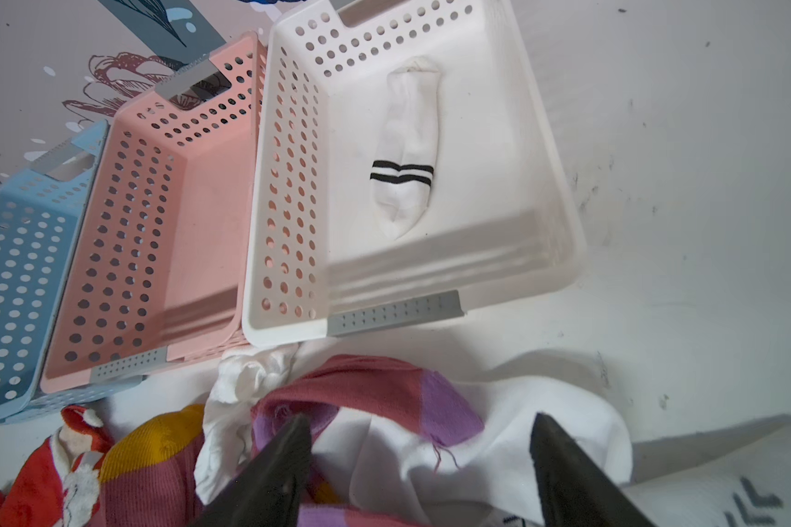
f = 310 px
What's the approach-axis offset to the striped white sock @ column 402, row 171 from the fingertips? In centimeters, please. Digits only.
21.4
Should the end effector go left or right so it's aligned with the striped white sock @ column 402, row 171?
left
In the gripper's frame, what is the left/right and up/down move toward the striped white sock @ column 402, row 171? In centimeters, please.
1.6 to the left, then 2.6 up
